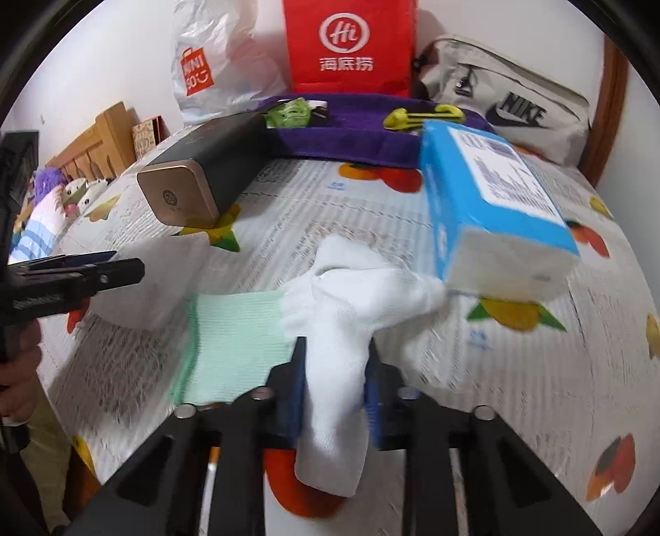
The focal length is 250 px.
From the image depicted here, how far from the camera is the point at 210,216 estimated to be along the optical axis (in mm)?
184

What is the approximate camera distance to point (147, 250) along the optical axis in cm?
17.7

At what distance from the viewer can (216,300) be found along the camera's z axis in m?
0.148

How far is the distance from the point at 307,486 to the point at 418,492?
0.071 meters

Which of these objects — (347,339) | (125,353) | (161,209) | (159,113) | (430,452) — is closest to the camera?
(430,452)

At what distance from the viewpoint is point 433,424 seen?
0.062m

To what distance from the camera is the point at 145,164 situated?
0.323 m

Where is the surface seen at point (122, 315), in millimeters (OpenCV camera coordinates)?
(-163, 27, 143)

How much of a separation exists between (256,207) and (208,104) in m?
0.380

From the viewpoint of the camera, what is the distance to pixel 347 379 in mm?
90

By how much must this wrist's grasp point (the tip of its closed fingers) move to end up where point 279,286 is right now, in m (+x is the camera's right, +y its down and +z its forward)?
(-0.036, -0.033, 0.025)

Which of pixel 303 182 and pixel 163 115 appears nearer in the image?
pixel 303 182

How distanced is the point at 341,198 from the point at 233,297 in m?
0.121

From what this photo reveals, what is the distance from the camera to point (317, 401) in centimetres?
8.6

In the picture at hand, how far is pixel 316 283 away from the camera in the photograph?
12.5cm

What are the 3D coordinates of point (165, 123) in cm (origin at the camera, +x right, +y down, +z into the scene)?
(-57.8, -53.7, 59.6)

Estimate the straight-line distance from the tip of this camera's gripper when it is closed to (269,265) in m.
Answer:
0.074

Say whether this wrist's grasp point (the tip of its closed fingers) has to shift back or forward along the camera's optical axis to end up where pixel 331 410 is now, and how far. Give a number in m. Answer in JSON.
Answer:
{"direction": "back", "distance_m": 0.045}

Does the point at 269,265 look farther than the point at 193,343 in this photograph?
Yes

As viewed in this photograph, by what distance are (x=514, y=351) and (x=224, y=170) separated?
247 millimetres

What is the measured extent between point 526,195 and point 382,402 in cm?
14.5

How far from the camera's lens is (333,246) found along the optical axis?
0.454 ft

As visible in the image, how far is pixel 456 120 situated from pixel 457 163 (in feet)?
0.643

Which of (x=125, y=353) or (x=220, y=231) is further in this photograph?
(x=220, y=231)

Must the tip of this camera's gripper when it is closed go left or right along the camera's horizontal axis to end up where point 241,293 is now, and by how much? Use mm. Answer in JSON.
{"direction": "left", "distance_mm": 59}

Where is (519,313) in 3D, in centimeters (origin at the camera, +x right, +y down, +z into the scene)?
(12.1, 2.1, 13.4)

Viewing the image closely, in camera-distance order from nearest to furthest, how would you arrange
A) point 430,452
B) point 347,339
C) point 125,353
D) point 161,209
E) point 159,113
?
point 430,452 → point 347,339 → point 125,353 → point 161,209 → point 159,113
